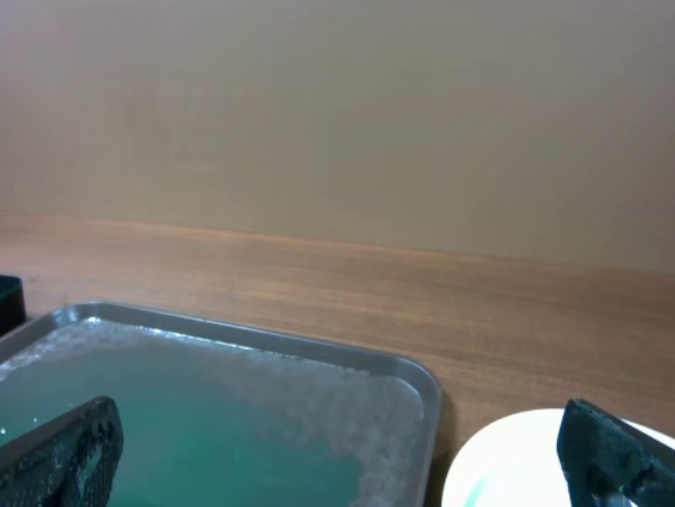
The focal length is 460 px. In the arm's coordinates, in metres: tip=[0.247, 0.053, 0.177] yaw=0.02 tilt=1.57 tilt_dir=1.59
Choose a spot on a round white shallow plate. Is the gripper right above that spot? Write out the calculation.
Round white shallow plate: pixel (505, 472)
Where the gripper would land: below the image
Offset right in the image: about 0.102 m
Offset up in the image: about 0.134 m
Image right, in the arm's axes = (cos(yaw), sin(yaw)) = (cos(0.02), sin(0.02)) = (1.000, 0.020)
Image up, in the arm's axes = (-sin(yaw), cos(yaw)) = (-0.020, 1.000)
Move = offset right * image right + offset up * image up = 0.102 * (1.000, 0.020) + 0.134 * (-0.020, 1.000) = (0.099, 0.136) m
Target = tip + move = (0.247, 0.053) + (0.099, 0.136) = (0.346, 0.189) m
Distance to move = sqrt(0.099^2 + 0.136^2) = 0.168 m
Lined up (within 0.02 m)? 0.168 >= 0.02, so no
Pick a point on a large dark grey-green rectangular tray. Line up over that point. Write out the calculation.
Large dark grey-green rectangular tray: pixel (387, 365)
Where the gripper would land: below the image
Offset right in the image: about 0.036 m
Offset up in the image: about 0.245 m
Image right, in the arm's axes = (cos(yaw), sin(yaw)) = (cos(0.02), sin(0.02)) = (1.000, 0.020)
Image up, in the arm's axes = (-sin(yaw), cos(yaw)) = (-0.020, 1.000)
Move = offset right * image right + offset up * image up = 0.036 * (1.000, 0.020) + 0.245 * (-0.020, 1.000) = (0.031, 0.246) m
Target = tip + move = (0.247, 0.053) + (0.031, 0.246) = (0.278, 0.299) m
Distance to move = sqrt(0.031^2 + 0.246^2) = 0.248 m
Already lined up (within 0.02 m)? 0.248 >= 0.02, so no
